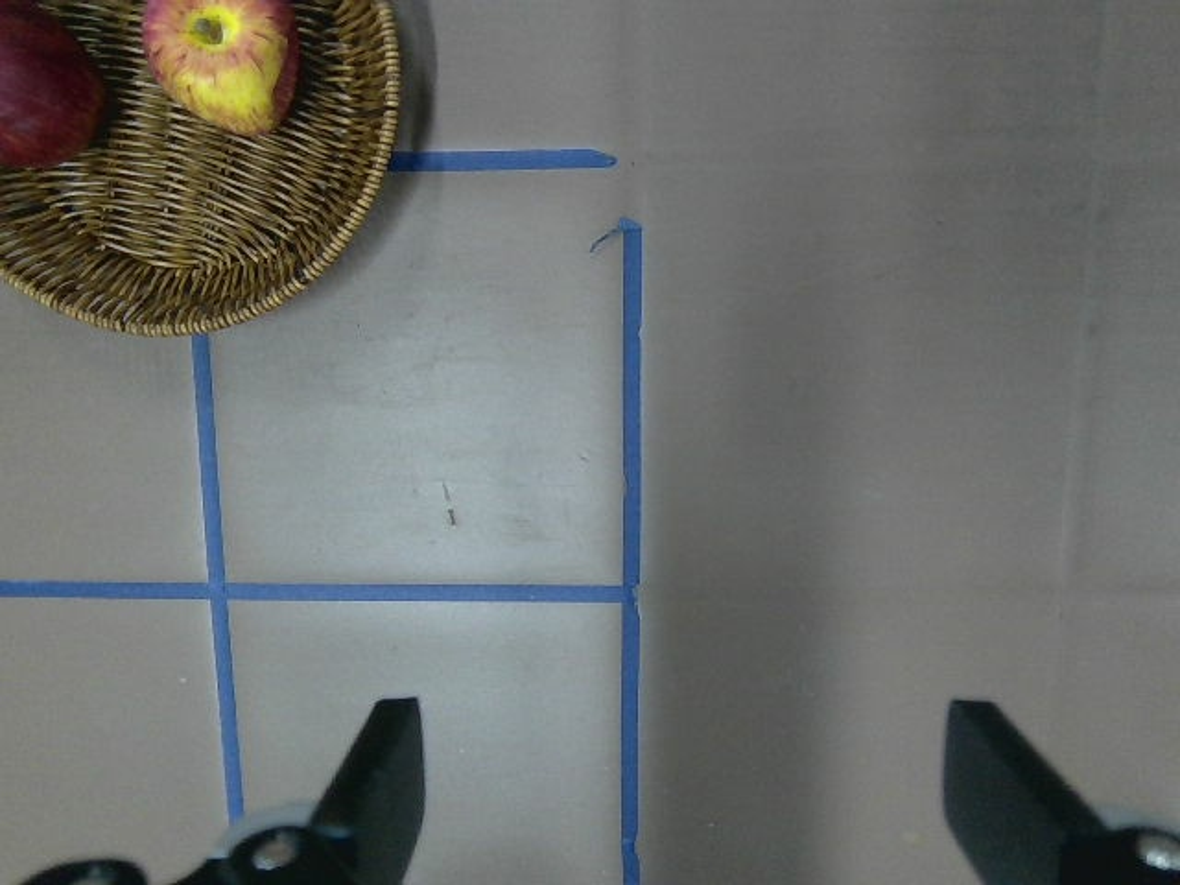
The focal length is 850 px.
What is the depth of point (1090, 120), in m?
0.436
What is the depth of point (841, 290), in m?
0.451
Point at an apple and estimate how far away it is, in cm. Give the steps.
Pixel: (224, 56)
Edges: (150, 68), (297, 68)
Apparent span = 297 - 150 = 147 px
Real span ≈ 6.4 cm
Distance = focal length × real span / apparent span = 850 × 6.4 / 147 = 37.0 cm
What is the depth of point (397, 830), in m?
0.132
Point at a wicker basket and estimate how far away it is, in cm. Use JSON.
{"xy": [181, 229], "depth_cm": 44.9}
